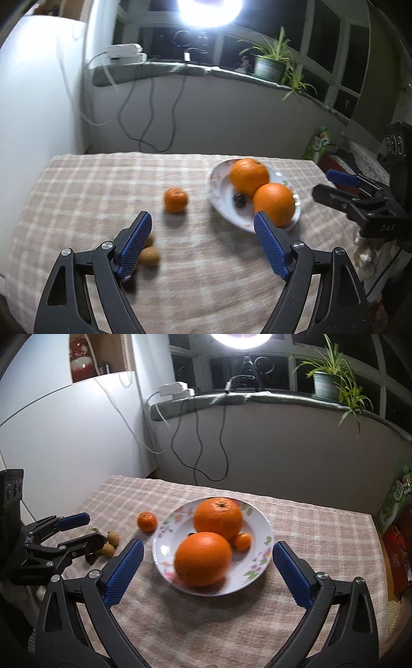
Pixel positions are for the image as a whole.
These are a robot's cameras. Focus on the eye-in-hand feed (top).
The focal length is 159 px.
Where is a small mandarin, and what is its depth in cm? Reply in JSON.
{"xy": [175, 199], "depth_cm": 22.4}
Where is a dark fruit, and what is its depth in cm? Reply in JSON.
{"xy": [239, 199], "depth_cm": 25.2}
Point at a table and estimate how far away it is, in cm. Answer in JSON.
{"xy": [90, 185], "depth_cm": 24.4}
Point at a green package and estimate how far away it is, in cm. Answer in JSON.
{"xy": [319, 144], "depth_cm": 74.6}
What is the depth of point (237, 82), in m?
0.532
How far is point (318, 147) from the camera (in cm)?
75.5
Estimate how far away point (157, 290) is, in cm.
14.1
